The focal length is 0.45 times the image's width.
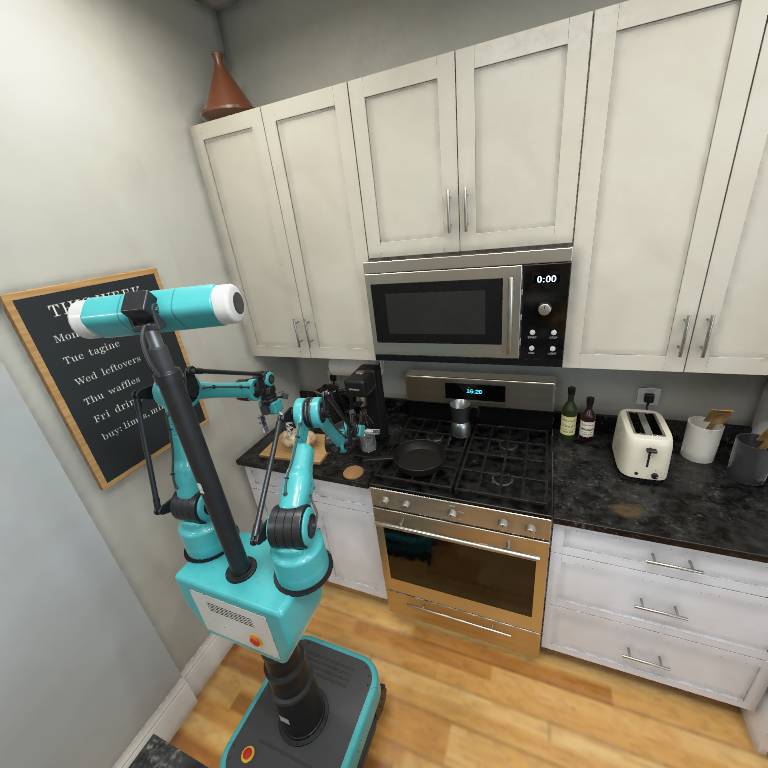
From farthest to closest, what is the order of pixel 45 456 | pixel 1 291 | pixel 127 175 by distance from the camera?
pixel 127 175
pixel 45 456
pixel 1 291

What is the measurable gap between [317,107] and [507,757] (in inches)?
101.74

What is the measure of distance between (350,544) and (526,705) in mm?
1018

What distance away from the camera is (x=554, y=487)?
149.0 centimetres

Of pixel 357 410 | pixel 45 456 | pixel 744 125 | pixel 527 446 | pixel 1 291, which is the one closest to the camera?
pixel 744 125

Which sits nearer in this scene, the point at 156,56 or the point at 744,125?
the point at 744,125

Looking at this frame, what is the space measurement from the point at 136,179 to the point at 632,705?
2902 mm

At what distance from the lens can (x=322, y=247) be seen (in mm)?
1585

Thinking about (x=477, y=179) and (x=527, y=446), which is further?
(x=527, y=446)

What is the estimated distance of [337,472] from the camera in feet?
5.707

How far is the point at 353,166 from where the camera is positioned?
1.390 meters

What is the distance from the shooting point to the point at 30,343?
110.9cm

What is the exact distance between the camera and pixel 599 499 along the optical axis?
1.405 meters

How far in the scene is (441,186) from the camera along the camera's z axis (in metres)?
1.316

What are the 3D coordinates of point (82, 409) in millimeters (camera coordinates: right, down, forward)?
(-1016, 86, 1246)

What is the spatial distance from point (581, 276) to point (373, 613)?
1955 mm

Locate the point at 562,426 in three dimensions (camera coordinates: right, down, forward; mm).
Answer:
(841, 200, 1743)

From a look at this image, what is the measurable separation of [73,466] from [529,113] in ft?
6.142

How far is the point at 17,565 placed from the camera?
1.114 metres

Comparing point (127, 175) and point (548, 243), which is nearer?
point (548, 243)

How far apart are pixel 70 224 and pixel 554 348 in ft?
5.509

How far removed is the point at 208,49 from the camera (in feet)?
5.380

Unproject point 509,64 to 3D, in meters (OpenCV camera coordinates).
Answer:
(0.376, -0.958, 1.109)
